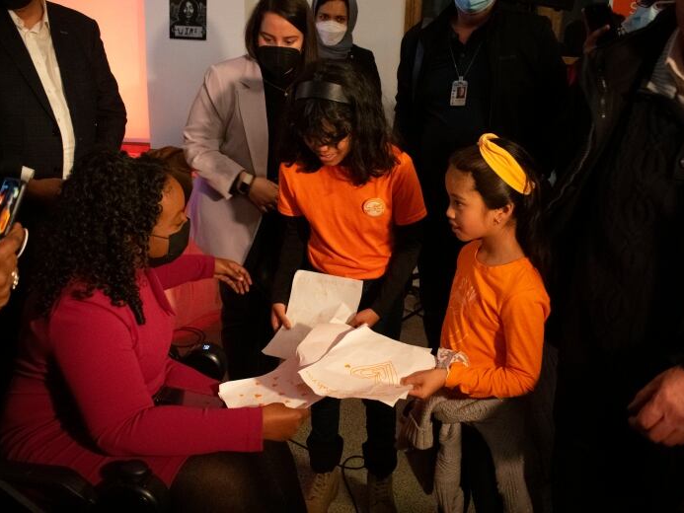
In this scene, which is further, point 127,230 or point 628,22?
point 628,22

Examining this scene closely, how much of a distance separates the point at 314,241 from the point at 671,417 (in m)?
1.19

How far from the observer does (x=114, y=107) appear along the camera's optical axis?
8.06 feet

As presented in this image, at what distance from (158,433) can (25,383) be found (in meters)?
0.36

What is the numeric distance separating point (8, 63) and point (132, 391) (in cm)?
141

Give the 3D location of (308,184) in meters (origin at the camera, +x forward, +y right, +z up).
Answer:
(1.93, -0.11, 0.23)

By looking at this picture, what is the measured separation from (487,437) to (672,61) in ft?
3.05

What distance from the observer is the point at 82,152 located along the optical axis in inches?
90.5

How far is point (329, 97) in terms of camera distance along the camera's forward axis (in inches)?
69.1

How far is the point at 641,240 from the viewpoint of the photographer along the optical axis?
1205 millimetres

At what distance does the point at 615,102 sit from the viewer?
126 centimetres

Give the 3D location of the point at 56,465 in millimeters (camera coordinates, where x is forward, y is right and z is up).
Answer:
(1254, -603, -441)

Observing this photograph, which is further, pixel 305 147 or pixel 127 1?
pixel 127 1

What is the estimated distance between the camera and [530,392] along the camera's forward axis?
1.52 meters

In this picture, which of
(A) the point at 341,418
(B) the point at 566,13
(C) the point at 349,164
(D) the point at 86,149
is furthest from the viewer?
(B) the point at 566,13

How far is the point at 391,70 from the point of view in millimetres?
4255

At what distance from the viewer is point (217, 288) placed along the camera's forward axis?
147 inches

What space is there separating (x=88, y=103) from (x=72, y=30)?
0.90ft

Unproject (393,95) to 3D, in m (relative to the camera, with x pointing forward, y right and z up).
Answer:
(4.22, 0.36, 1.14)

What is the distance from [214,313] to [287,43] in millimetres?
2084

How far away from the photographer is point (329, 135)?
1.78 meters

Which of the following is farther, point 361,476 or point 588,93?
point 361,476

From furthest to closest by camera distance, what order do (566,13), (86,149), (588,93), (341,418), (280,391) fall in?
(566,13)
(341,418)
(86,149)
(280,391)
(588,93)
